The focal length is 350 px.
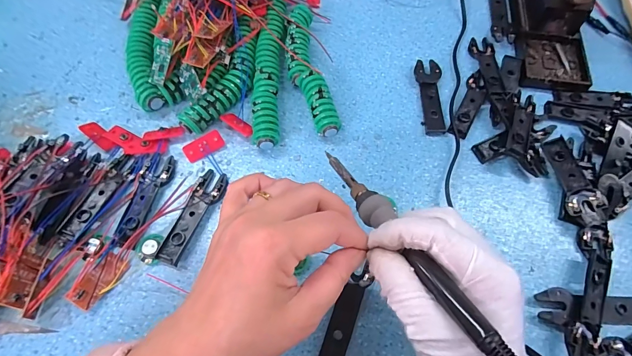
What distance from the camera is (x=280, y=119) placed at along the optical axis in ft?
1.204

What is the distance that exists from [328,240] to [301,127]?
198 millimetres

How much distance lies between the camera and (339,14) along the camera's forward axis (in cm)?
43.6

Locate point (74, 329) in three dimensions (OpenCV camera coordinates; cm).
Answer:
(-19.4, 12.3, 28.3)

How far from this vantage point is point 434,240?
0.616ft

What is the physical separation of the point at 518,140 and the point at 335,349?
0.256m

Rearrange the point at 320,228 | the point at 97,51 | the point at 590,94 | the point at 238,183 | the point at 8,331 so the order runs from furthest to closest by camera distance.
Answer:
1. the point at 97,51
2. the point at 590,94
3. the point at 8,331
4. the point at 238,183
5. the point at 320,228

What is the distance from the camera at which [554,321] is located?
26.9 centimetres

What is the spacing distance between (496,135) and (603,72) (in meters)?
0.165

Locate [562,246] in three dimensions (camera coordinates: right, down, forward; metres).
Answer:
(0.225, 0.062, 0.305)

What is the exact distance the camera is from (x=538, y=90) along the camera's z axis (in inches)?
14.95

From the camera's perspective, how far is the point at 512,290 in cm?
17.4

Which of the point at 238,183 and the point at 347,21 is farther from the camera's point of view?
the point at 347,21

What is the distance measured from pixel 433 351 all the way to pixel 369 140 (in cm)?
22.1

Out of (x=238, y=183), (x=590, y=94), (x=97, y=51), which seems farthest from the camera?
(x=97, y=51)

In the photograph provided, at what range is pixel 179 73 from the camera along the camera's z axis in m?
0.359

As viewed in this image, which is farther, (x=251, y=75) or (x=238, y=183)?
(x=251, y=75)

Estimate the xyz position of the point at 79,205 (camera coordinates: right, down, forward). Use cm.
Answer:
(-21.1, 2.5, 31.8)

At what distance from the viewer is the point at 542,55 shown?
1.299 feet

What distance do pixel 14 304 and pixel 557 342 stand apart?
1.392 ft

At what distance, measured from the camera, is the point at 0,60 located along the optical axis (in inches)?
16.08

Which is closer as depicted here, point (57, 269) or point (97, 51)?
point (57, 269)

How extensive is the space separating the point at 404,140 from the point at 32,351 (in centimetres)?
36.8
